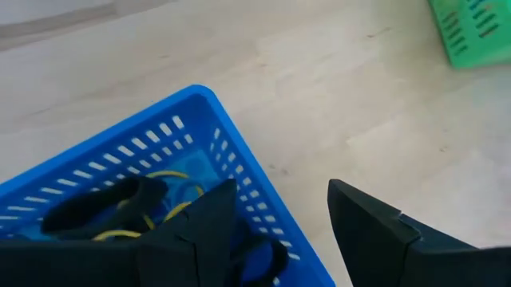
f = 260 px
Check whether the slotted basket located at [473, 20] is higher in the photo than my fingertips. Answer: Yes.
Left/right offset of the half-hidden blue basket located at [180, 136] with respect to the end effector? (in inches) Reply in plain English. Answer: To line the gripper up with the half-hidden blue basket located at [180, 136], it needs to move 2.1 in left.
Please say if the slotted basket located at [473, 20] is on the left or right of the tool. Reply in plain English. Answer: To reach the slotted basket located at [473, 20], the hand has to go right.
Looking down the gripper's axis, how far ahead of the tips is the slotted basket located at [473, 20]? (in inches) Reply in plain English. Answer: The approach depth from the fingertips to the slotted basket located at [473, 20] is about 3.9 in.
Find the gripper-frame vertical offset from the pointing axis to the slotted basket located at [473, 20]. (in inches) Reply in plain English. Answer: The gripper's vertical error to the slotted basket located at [473, 20], expressed in its own frame, is 3.0 in up.
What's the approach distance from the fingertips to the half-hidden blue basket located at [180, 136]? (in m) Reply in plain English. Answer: The along-axis distance from the fingertips to the half-hidden blue basket located at [180, 136] works out to 0.038 m.
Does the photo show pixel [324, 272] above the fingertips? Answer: No.
